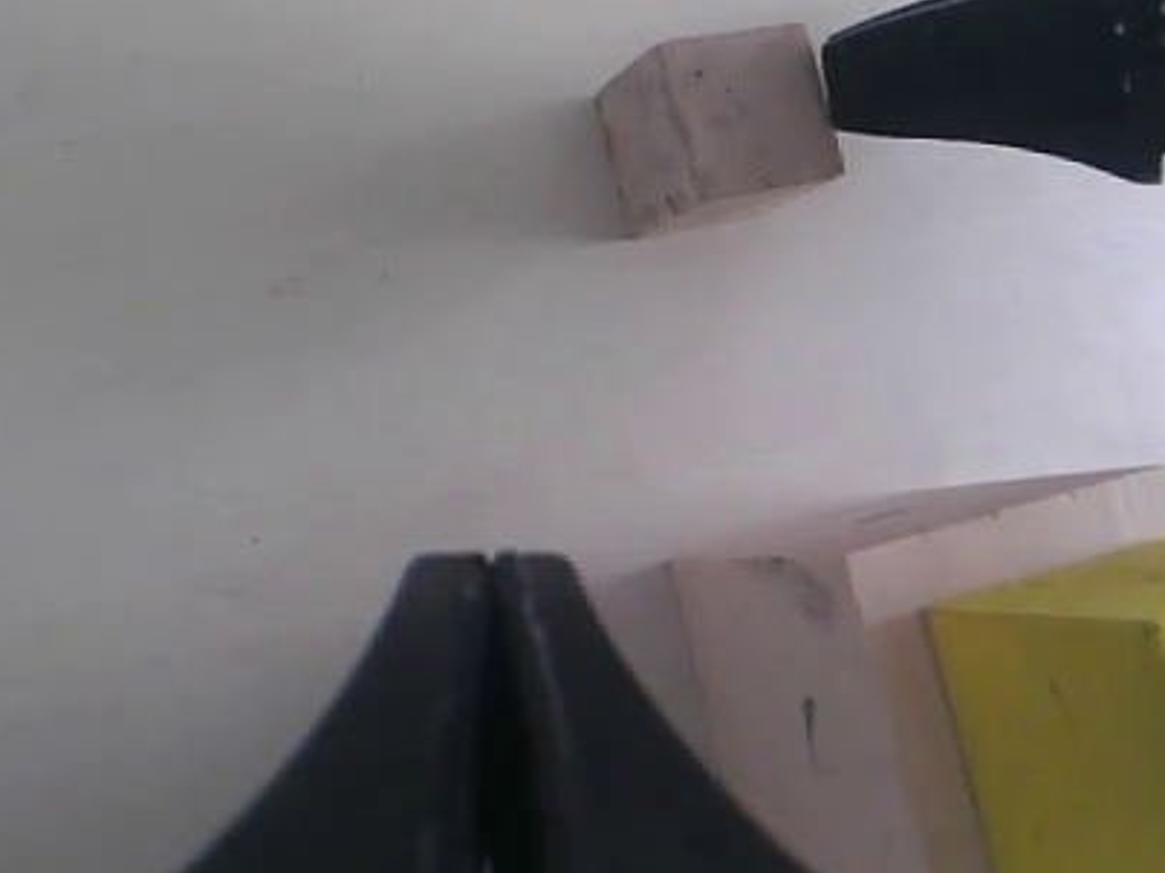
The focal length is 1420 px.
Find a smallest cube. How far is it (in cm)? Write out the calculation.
Location: (715, 122)
Opposite edges: (611, 153), (826, 95)
Span in pixels = √((826 - 611)² + (153 - 95)²) = 223 px
Physical span ≈ 5.3 cm
Depth = focal length × physical span / span in pixels = 1420 × 5.3 / 223 = 33.7 cm
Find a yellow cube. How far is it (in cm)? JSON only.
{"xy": [1102, 816], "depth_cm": 23.3}
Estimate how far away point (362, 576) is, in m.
0.32
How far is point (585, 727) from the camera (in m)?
0.09
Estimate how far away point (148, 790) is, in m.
0.30
